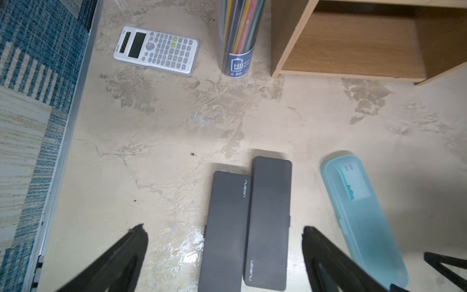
How far is the light blue case located at (x=375, y=253) laterally from where the fingertips are? Give it in mm. Answer in JSON. Positive means right.

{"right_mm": 255}

What's the forward offset of the light blue case located at (x=375, y=253) from the fingertips along the tool axis? Give it in mm. Answer in JSON.

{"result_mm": 105}

Looking at this wrist-camera photo, should the end effector go up or down to be pointed right at the light blue case located at (x=375, y=253)? Answer in JSON.

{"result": "down"}

